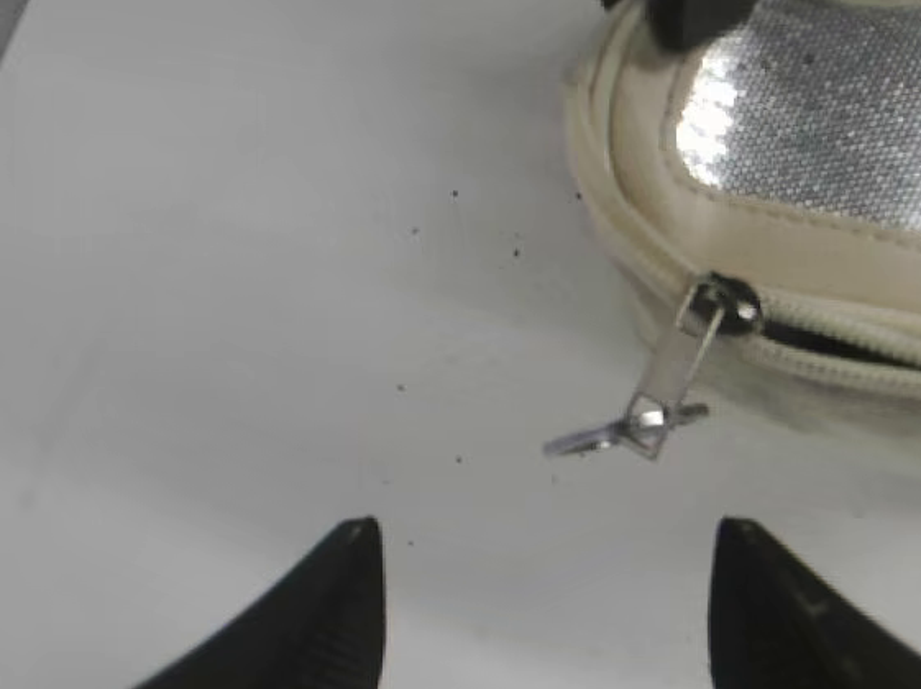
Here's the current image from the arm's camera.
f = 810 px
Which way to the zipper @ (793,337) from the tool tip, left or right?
Easy: right.
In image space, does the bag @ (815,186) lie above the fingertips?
Yes.
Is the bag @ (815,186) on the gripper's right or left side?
Looks like right.
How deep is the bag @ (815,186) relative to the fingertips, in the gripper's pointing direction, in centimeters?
Still 3.4 cm.
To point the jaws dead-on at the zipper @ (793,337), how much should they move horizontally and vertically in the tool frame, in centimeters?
You'd move 4.1 cm to the right and 2.9 cm up.
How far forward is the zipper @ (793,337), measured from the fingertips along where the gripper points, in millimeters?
24 mm or so.
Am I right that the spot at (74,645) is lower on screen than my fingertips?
Yes.
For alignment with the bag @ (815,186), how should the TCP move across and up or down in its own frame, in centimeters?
To line the gripper up with the bag @ (815,186) in its own frame, it should move 4.5 cm to the right and 5.2 cm up.
